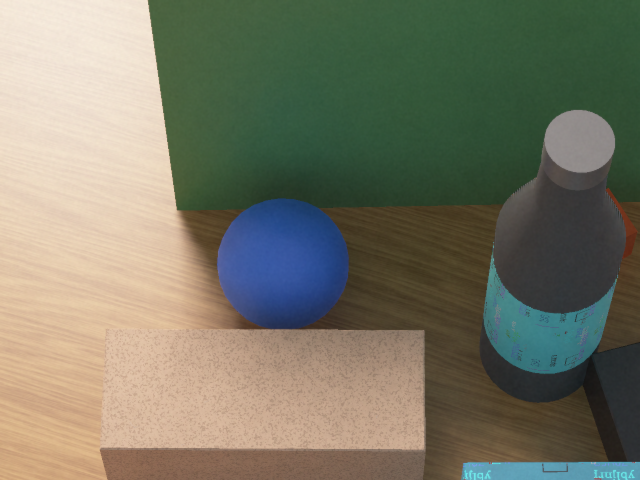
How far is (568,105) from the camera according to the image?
1153 millimetres

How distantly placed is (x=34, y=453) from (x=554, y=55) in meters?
0.330

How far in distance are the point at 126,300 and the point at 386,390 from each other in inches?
6.55

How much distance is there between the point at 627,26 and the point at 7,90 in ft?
1.207

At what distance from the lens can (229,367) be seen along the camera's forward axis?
45.02 inches

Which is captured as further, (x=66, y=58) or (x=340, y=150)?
(x=66, y=58)

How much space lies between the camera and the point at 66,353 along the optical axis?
121.8cm

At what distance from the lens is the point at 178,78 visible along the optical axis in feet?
3.680

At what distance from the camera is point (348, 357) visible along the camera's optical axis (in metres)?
1.145

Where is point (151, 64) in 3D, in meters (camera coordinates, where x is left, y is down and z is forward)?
(0.092, -0.095, 1.289)

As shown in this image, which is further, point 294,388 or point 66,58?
point 66,58

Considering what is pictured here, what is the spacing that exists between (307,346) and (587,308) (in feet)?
0.457

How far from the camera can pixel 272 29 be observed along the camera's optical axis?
3.549 feet

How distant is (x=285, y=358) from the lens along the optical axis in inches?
45.09

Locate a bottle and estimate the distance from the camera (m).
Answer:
(554, 265), 1.068 m

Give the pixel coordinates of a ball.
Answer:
[283,264]

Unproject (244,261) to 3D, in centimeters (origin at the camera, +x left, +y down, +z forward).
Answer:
(3.7, 1.1, 117.4)

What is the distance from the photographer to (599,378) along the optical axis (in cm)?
116.5

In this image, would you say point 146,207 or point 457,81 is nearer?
point 457,81
